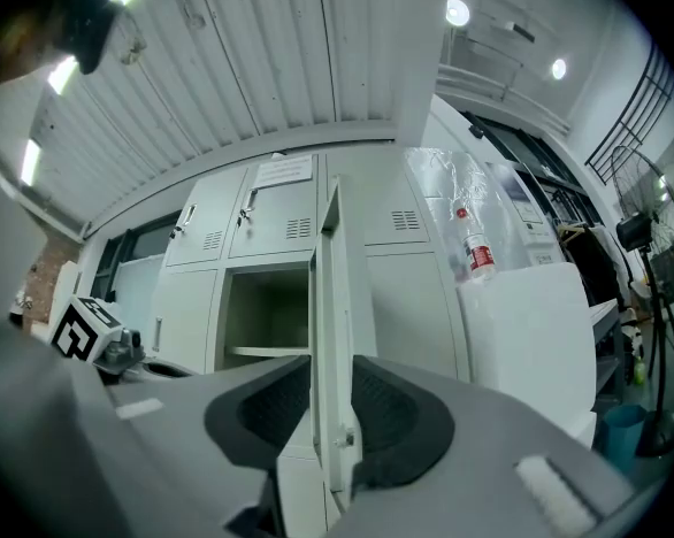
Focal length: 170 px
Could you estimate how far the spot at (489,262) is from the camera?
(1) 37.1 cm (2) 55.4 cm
1
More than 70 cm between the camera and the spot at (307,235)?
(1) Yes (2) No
2
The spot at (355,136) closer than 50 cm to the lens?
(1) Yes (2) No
2
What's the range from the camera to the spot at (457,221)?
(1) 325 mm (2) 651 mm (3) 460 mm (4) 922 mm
3
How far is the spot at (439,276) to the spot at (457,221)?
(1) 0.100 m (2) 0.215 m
2
